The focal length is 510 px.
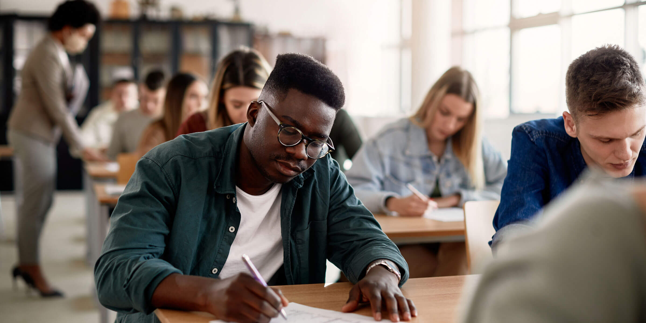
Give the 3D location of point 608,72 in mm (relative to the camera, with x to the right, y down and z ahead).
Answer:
(689, -215, 1243)

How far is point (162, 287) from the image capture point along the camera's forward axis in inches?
38.0

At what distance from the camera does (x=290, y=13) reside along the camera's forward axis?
828 centimetres

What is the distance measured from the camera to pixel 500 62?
5551 millimetres

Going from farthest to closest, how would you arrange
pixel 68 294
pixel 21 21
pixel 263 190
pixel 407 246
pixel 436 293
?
pixel 21 21
pixel 68 294
pixel 407 246
pixel 263 190
pixel 436 293

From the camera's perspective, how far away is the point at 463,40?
6098 millimetres

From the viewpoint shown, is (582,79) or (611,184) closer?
(611,184)

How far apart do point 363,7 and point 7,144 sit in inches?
221

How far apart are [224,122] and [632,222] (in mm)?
2204

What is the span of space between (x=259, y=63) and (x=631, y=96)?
1.64m

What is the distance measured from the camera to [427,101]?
2.69 metres

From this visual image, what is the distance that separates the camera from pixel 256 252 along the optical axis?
1339 millimetres

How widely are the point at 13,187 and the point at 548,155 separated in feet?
26.3

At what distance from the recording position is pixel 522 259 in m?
0.37

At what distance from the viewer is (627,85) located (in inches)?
48.7

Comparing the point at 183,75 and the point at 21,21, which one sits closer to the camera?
the point at 183,75

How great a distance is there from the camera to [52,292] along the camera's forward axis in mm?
3295

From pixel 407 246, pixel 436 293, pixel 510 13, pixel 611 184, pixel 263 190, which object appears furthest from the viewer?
pixel 510 13

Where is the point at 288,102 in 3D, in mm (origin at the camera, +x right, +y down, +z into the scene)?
(-79, -135, 1182)

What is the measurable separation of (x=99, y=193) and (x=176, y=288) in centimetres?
203

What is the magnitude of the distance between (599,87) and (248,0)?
765 centimetres

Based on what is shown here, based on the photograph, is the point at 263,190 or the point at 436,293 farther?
the point at 263,190

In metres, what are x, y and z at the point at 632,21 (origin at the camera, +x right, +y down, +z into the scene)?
(2.39, -1.08, 3.97)
